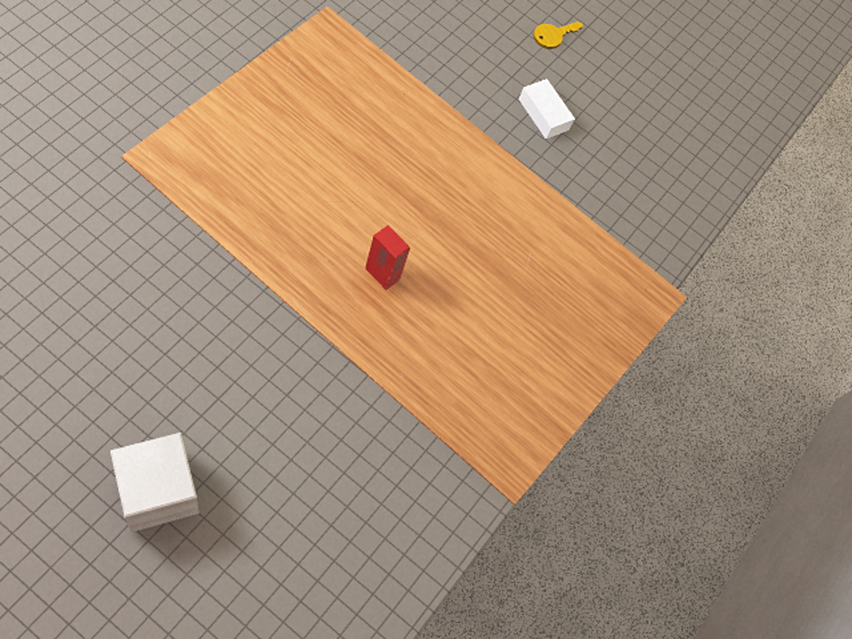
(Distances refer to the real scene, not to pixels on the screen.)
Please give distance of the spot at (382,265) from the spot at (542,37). 296 mm
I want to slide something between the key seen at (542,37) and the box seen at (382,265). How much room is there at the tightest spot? 268 mm
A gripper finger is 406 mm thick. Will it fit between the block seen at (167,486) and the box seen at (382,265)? No
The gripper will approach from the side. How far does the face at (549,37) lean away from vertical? 89 deg
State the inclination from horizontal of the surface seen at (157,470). 0 deg
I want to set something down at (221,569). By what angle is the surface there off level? 0 deg
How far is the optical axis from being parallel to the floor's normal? 27 deg
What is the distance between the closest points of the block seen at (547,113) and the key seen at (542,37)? 48 mm
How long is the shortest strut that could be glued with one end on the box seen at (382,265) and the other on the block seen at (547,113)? 190 mm
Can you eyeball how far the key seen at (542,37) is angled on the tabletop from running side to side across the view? 46 deg
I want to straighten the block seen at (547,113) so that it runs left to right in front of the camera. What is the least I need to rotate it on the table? 60 deg
